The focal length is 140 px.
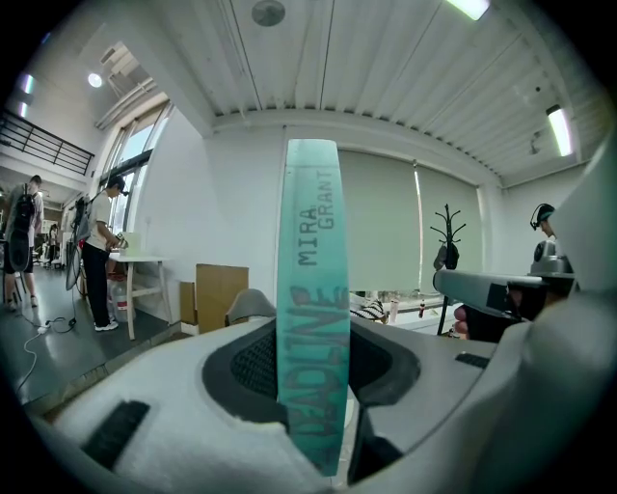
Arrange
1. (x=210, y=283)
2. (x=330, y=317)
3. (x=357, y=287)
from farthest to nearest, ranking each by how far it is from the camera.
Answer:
(x=357, y=287) > (x=210, y=283) > (x=330, y=317)

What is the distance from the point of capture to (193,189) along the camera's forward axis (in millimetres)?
1477

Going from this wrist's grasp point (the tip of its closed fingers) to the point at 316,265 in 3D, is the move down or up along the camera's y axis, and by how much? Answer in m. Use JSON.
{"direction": "up", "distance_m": 0.044}

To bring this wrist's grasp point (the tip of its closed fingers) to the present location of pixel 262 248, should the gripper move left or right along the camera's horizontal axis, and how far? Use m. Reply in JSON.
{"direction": "left", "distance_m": 0.491}

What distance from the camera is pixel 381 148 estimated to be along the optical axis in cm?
157.9

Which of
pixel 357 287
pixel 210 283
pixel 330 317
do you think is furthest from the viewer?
pixel 357 287

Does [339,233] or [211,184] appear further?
[211,184]

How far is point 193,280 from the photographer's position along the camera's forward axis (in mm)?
1443

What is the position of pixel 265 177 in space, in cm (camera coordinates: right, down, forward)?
(-48.7, -79.0, 150.9)

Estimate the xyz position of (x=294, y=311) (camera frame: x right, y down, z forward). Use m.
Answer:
(-0.007, 0.032, 0.070)

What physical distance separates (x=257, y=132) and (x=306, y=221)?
2.147 meters

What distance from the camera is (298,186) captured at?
0.285ft

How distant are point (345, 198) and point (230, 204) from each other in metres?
1.356

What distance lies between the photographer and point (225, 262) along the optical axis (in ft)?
4.800

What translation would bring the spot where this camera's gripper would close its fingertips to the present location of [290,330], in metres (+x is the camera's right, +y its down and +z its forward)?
(-0.017, -0.011, -0.043)

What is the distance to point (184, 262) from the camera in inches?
56.89

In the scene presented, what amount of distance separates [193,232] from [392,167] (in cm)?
275.4

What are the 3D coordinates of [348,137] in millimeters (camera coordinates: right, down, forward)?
(508, -1407, 1572)

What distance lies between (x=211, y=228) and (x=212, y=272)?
502 millimetres

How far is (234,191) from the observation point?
4.898 feet

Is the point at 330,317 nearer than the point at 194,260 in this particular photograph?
Yes

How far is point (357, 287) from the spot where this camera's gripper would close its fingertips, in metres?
1.736

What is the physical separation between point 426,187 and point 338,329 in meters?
2.612

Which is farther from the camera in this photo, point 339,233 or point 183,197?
point 183,197

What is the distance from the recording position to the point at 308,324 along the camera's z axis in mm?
68

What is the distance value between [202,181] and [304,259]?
6.861 feet

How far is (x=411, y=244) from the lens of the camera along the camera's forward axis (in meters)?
1.723
